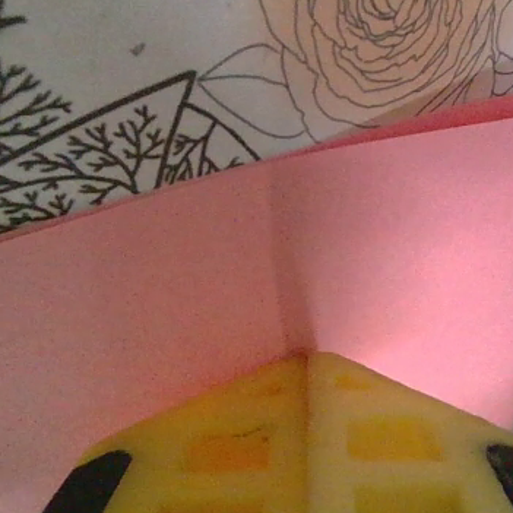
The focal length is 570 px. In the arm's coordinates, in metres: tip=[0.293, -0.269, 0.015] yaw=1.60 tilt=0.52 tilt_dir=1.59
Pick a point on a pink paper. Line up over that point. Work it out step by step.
Pink paper: pixel (398, 247)
Spot straight below the gripper: (306, 382)
Offset right in the image ≈ 0.016 m
Offset up in the image ≈ 0.023 m
Image right, in the arm's axes = (cos(yaw), sin(yaw)) = (cos(1.60), sin(1.60)) = (-0.029, 1.000)
Image up, in the arm's axes = (-sin(yaw), cos(yaw)) = (-1.000, -0.029)
Move = offset right × image right + offset up × image up = 0.016 × (-0.029, 1.000) + 0.023 × (-1.000, -0.029) = (-0.023, 0.015) m
Goal = tip + move = (0.293, -0.269) + (-0.023, 0.015) = (0.270, -0.254) m
Length of the move = √((-0.023)² + 0.015²) = 0.027 m
Lined up already (within 0.02 m)? 0.027 ≥ 0.02, so no
